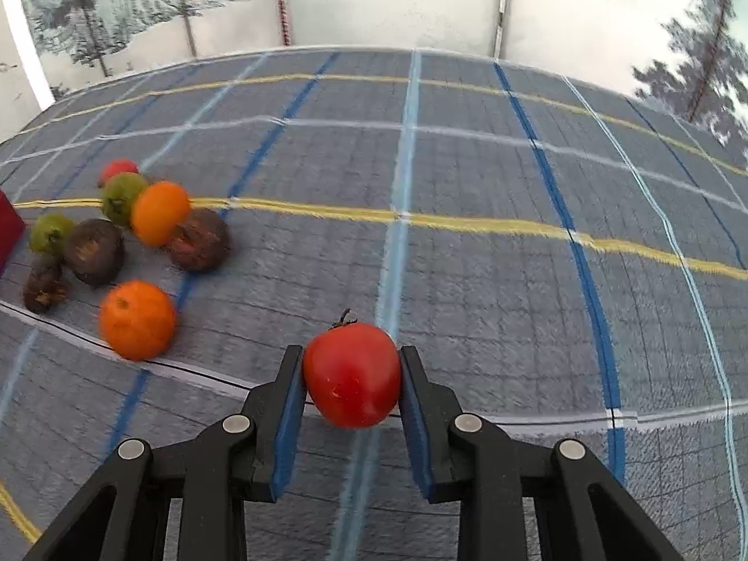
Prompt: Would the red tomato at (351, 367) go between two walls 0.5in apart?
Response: No.

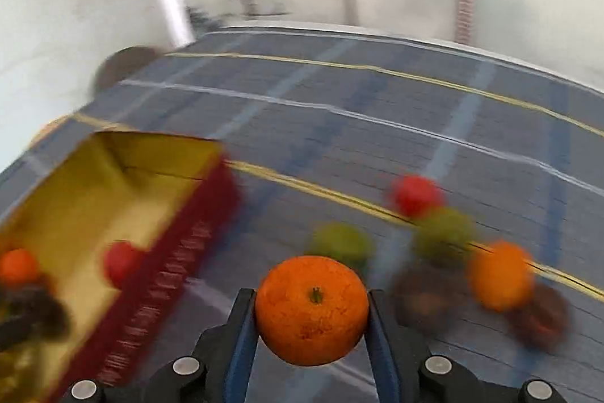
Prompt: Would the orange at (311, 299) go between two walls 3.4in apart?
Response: Yes.

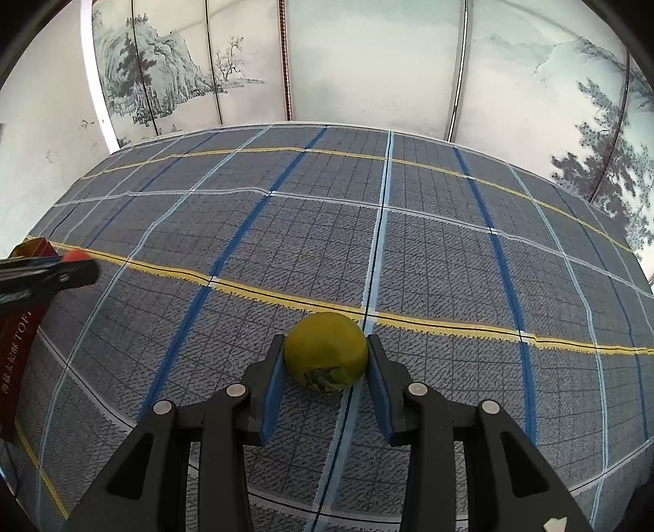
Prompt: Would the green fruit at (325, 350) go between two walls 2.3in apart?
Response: Yes.

